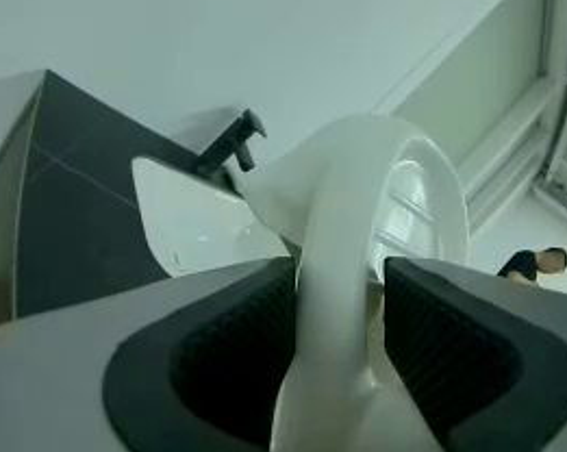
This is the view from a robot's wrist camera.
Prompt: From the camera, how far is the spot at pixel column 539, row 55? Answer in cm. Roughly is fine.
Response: 166 cm

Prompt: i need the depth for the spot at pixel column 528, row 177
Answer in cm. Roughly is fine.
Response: 354 cm

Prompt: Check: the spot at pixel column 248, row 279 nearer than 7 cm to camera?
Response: no

